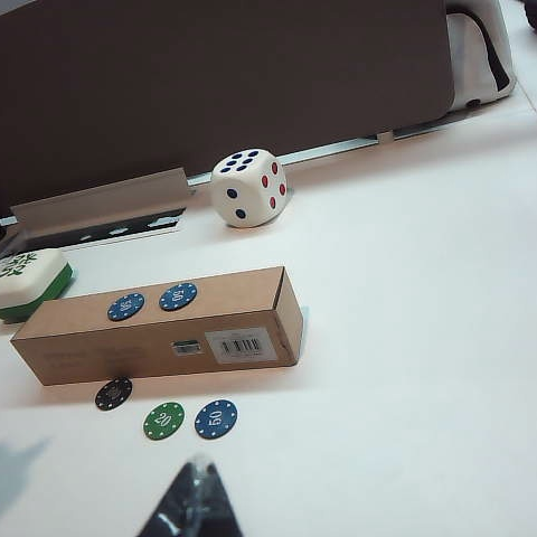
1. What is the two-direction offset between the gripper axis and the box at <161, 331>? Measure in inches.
3.0 in to the left and 8.6 in down
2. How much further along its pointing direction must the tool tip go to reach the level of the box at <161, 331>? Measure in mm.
309 mm
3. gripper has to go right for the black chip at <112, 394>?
no
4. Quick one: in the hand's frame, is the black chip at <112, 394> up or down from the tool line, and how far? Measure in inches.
11.6 in down
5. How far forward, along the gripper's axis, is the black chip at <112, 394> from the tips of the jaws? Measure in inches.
12.0 in
